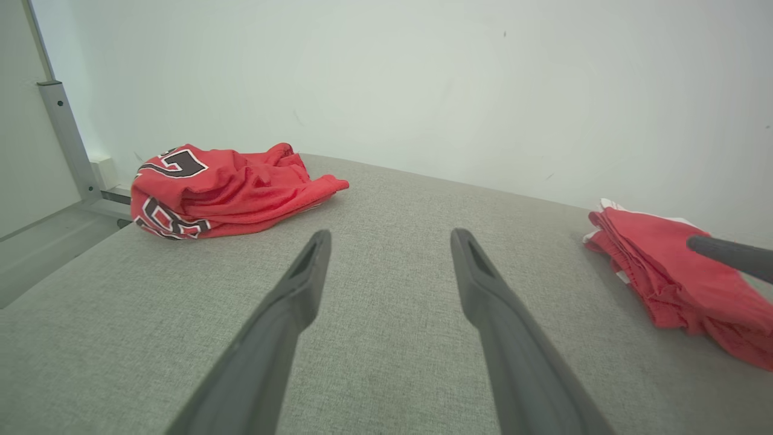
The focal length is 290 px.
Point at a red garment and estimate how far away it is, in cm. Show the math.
Location: (218, 192)
Edges: (239, 153), (240, 233)
Span in the image = sqrt((240 - 239)^2 + (233 - 153)^2) = 80 px
Physical span: about 8.3 cm
Distance from the camera = focal length * physical span / span in the image = 290 * 8.3 / 80 = 30.1 cm
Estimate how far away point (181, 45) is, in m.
0.631
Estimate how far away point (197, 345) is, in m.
0.201
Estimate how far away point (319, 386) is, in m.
0.190
